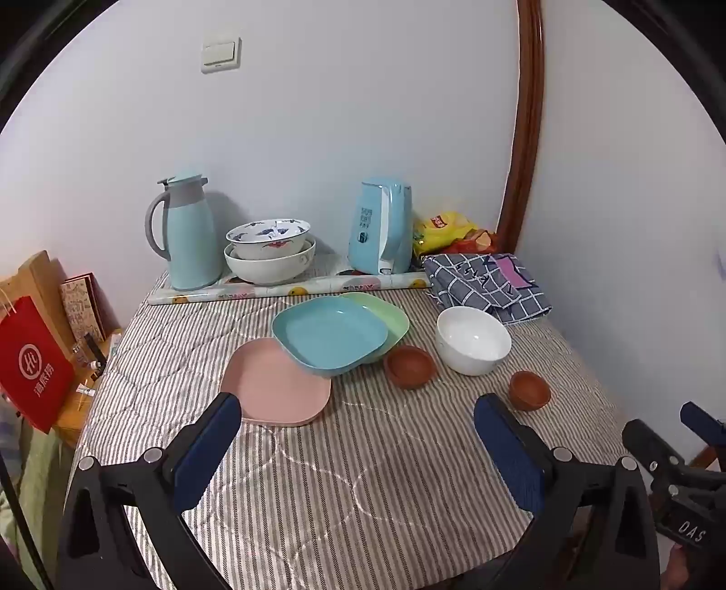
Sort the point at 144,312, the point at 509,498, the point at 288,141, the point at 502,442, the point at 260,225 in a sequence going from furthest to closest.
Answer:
the point at 260,225 > the point at 288,141 > the point at 144,312 > the point at 509,498 > the point at 502,442

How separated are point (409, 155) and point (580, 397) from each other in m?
0.649

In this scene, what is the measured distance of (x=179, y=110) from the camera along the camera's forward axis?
405 millimetres

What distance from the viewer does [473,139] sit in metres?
0.599

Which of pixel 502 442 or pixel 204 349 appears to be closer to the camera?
pixel 502 442

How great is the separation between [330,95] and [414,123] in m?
0.216

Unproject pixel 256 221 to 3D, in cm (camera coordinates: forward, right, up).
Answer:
(60.5, -24.2, 22.3)

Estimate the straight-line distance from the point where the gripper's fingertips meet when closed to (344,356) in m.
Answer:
0.240

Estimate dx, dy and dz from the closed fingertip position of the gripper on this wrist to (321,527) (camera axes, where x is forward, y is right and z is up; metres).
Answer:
(0.088, -0.037, -0.176)

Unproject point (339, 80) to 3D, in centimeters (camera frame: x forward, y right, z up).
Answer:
(46.2, -4.3, 53.2)

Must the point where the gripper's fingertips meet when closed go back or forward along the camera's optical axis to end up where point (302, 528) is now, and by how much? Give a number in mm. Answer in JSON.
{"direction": "forward", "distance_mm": 84}

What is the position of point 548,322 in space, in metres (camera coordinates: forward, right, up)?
(0.534, 0.437, -0.015)

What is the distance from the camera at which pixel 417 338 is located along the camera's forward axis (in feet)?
1.507

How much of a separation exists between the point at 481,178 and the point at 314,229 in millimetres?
495

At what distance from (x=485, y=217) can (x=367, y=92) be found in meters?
0.495

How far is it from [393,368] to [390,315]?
0.117 m

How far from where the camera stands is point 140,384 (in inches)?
12.71

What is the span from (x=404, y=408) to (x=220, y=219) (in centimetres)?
58.4

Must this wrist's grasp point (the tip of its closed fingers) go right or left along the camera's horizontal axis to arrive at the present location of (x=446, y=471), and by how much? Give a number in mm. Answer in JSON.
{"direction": "right", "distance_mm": 101}

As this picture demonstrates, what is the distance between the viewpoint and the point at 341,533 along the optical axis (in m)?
0.214

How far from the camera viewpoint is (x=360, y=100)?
0.501 metres

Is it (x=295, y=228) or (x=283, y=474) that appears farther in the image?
(x=295, y=228)

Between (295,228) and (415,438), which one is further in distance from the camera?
(295,228)

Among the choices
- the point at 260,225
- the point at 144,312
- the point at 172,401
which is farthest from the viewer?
the point at 260,225

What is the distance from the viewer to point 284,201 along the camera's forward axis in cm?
60.9

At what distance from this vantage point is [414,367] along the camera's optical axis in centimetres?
39.1

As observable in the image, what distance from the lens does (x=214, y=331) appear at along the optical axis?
1.436 ft
